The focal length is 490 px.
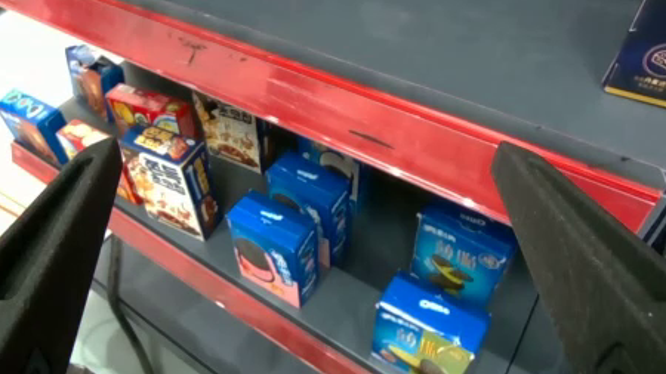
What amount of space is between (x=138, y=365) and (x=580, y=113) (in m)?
1.023

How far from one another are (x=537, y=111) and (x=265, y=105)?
15.3 centimetres

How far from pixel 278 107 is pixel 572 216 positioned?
22.1cm

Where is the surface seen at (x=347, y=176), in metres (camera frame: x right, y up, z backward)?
(0.016, 0.013, -0.588)

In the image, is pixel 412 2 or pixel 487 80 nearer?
pixel 487 80

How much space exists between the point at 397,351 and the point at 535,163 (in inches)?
17.80

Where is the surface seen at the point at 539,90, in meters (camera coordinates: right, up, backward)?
(0.104, 0.049, -0.257)

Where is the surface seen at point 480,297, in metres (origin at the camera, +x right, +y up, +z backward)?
(0.162, -0.124, -0.566)

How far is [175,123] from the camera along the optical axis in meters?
0.727

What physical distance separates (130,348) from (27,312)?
1.088 meters

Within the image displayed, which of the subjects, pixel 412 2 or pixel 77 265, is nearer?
pixel 77 265

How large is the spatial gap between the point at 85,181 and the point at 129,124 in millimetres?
751

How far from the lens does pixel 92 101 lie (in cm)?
82.3

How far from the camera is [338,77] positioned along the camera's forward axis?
27.6 centimetres

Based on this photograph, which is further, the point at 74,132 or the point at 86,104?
the point at 86,104

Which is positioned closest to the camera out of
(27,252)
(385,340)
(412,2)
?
(27,252)

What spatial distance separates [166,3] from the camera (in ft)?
1.072

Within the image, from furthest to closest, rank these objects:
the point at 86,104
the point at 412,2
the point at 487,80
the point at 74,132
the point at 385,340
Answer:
1. the point at 86,104
2. the point at 74,132
3. the point at 385,340
4. the point at 412,2
5. the point at 487,80

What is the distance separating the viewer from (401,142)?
0.876ft

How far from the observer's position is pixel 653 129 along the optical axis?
237 mm

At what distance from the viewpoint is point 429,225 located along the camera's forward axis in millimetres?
540

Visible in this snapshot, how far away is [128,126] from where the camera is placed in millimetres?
787

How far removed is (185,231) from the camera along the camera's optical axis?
684 mm
